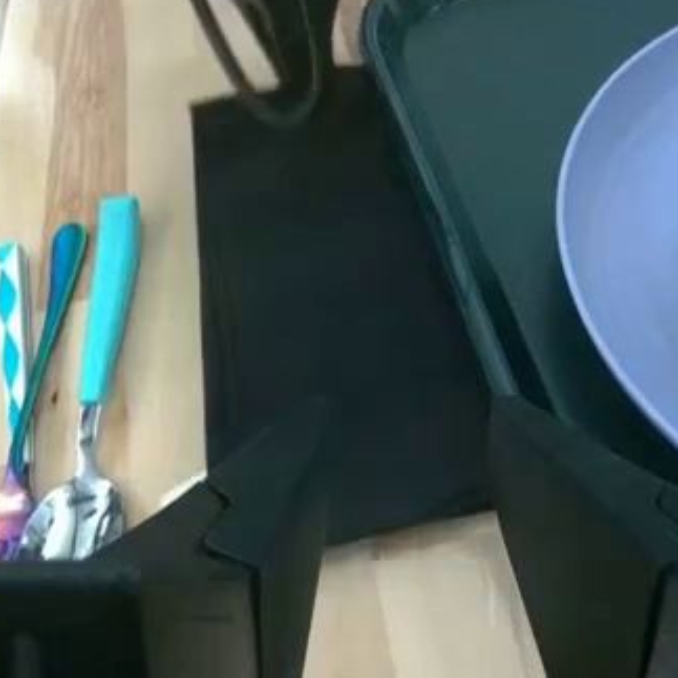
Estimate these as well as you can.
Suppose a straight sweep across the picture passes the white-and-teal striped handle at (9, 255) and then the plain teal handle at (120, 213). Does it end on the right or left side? Right.
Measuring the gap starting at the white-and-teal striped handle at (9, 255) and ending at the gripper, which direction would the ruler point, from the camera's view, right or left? Right.
